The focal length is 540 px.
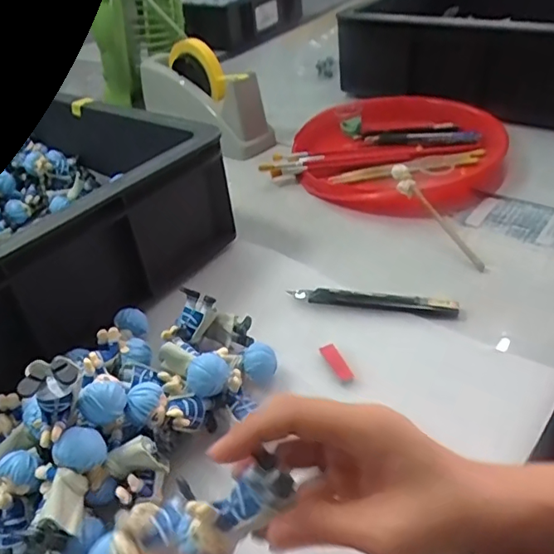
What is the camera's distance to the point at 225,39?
1.192 meters

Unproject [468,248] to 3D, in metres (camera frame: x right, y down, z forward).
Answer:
(0.180, -0.027, 0.502)

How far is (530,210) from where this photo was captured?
21.80 inches

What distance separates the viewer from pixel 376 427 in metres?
0.233

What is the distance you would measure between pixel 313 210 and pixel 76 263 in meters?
0.272

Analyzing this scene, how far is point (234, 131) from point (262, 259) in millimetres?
266

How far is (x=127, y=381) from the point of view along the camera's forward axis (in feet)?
1.191

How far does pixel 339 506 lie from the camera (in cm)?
23.3

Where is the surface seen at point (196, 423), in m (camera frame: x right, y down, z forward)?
(-0.053, 0.095, 0.349)

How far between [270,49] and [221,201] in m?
0.612

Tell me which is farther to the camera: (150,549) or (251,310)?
(251,310)

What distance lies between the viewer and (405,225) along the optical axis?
551 mm

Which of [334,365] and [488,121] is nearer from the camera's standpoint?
[334,365]

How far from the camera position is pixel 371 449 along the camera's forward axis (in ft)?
0.761

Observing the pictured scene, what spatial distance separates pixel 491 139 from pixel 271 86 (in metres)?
0.545

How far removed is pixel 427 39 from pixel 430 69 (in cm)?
6.0

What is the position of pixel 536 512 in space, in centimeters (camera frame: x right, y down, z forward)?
(11.3, 10.2, 23.2)

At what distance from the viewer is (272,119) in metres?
1.107

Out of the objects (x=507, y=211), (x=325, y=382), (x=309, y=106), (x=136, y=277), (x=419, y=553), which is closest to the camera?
(x=419, y=553)

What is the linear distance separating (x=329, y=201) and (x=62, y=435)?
1.319ft

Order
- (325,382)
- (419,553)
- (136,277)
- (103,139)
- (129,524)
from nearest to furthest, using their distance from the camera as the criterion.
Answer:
(419,553)
(129,524)
(325,382)
(136,277)
(103,139)

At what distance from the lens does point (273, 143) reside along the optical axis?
746 millimetres

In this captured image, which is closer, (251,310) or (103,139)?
(251,310)
